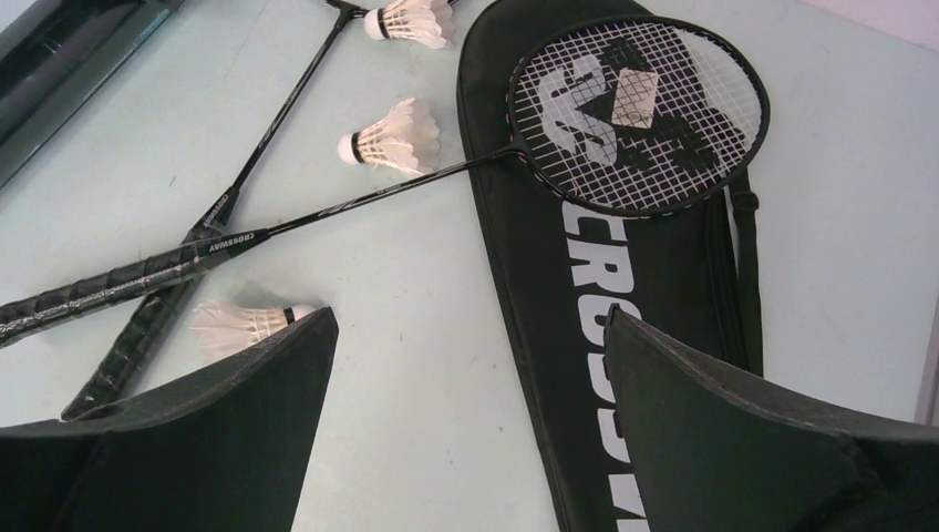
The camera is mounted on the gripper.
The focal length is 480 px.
If the arm must approach the racket at pixel (637, 100) from the side without crossing over the shuttlecock at pixel (395, 143) in the image, should it come from the right or left?
right
Moving a pointer leftward across the image, is the shuttlecock at pixel (395, 143) reached after the racket at pixel (637, 100)?
yes
